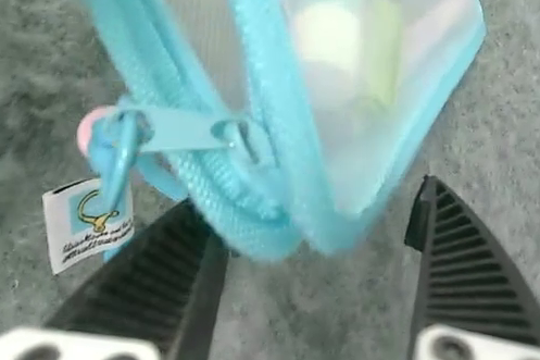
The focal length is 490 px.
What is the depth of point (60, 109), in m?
0.19
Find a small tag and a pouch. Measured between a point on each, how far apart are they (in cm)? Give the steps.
Small tag: at (84, 228), depth ~ 18.9 cm
Pouch: at (267, 62), depth ~ 10.2 cm
Offset in the image plane ~ 9.4 cm
Depth offset = 18.9 - 10.2 = 8.7 cm
Straight-line distance = sqrt(offset in the image plane**2 + depth offset**2) = sqrt(9.4**2 + 8.7**2) = 12.8 cm
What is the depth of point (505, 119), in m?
0.26
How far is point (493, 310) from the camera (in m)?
0.08
